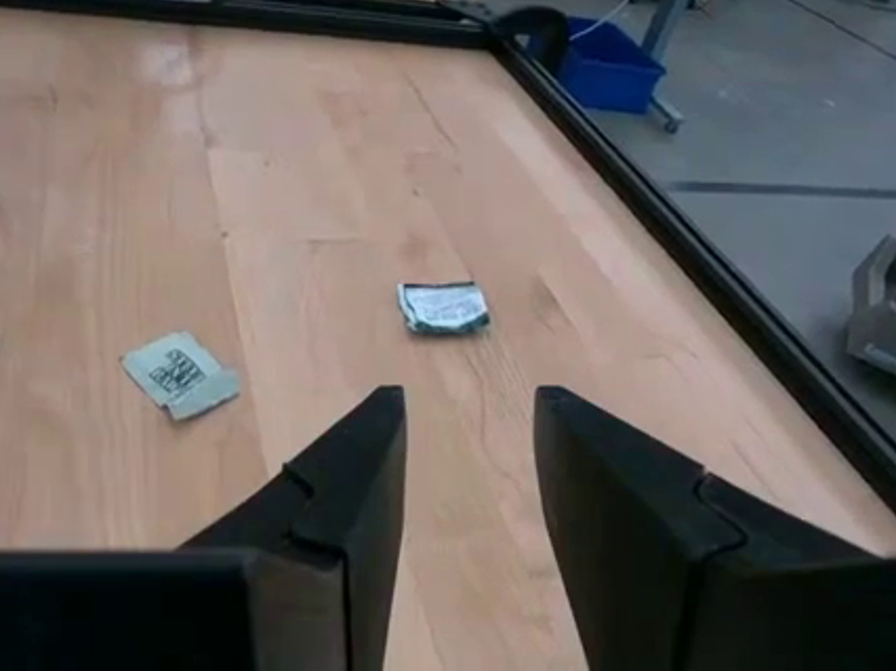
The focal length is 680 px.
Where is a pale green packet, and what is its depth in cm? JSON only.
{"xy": [175, 369], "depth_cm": 30.4}
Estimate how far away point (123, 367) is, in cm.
30.2
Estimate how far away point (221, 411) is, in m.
0.30
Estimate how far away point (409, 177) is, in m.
0.47
